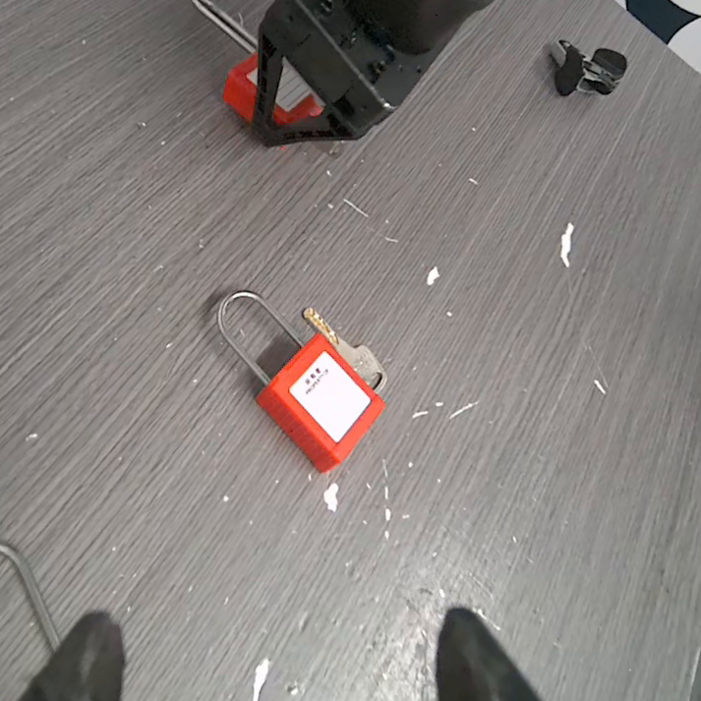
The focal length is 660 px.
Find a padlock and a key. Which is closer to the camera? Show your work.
Padlock: pixel (317, 397), depth ≈ 29.6 cm
Key: pixel (356, 353), depth ≈ 33.6 cm
Depths: 29.6 < 33.6
Closer to the camera: padlock
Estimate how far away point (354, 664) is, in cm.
27.2
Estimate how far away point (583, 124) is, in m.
0.493
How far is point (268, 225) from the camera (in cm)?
35.4
